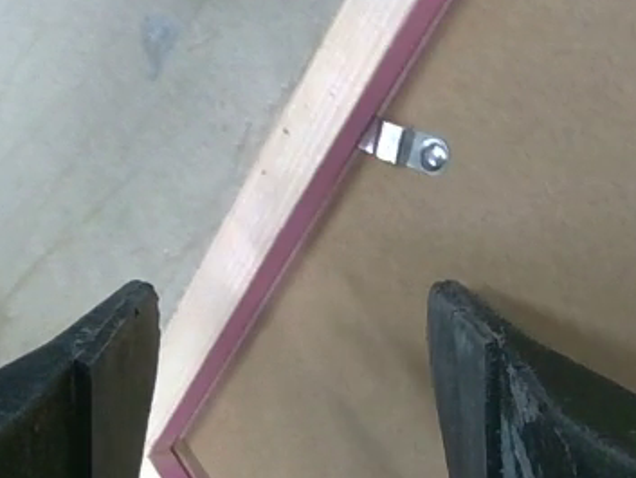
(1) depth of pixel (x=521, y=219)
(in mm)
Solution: 147 millimeters or so.
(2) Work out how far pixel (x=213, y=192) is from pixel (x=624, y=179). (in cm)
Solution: roughly 11.2 centimeters
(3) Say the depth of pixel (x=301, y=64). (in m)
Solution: I'd say 0.188 meters.
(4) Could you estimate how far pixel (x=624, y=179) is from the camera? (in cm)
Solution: It's roughly 13.4 centimeters from the lens.
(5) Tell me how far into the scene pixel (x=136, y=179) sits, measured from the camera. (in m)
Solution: Maybe 0.234 meters.
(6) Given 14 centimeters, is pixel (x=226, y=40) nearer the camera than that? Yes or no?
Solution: No.
